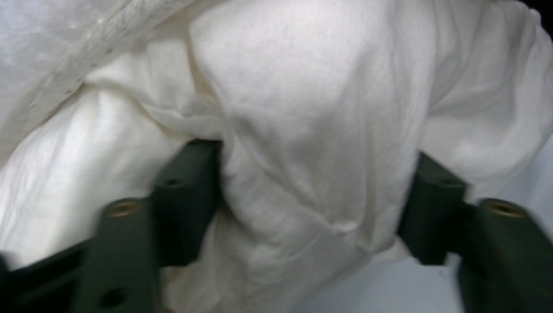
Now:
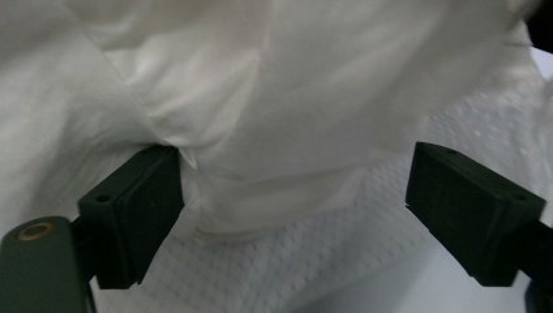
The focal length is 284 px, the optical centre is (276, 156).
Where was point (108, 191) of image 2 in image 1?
on the gripper
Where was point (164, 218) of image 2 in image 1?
on the gripper
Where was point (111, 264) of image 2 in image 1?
on the gripper
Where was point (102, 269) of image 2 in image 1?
on the gripper
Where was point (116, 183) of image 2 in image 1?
on the gripper
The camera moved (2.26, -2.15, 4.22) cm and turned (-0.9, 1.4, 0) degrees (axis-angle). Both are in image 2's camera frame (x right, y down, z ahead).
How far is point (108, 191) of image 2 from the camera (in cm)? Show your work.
In image 1: it moves with the camera, so can't triangulate
Depth by eye ~ 6.9 cm
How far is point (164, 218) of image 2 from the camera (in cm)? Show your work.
In image 1: it moves with the camera, so can't triangulate
Depth by eye ~ 8.8 cm
